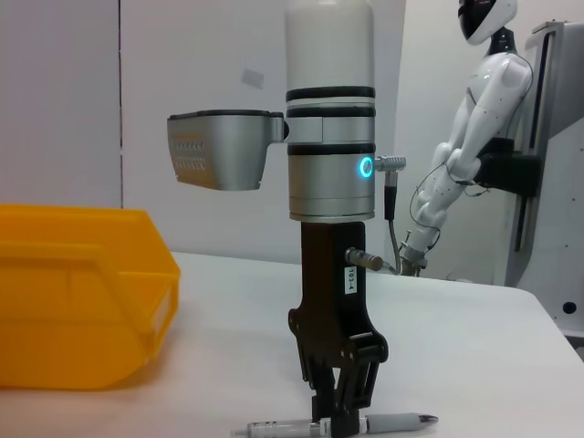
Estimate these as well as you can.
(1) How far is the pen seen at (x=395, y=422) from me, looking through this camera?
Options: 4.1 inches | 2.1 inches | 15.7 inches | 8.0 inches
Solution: 15.7 inches
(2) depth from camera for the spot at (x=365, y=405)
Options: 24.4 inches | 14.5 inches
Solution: 14.5 inches
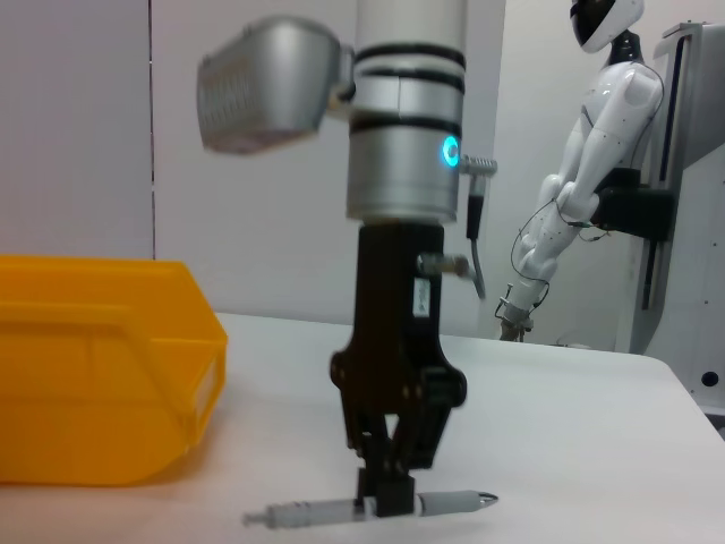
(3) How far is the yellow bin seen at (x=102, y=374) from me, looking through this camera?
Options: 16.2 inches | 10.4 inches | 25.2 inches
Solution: 16.2 inches
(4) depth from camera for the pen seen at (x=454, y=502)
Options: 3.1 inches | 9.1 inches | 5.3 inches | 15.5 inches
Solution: 15.5 inches
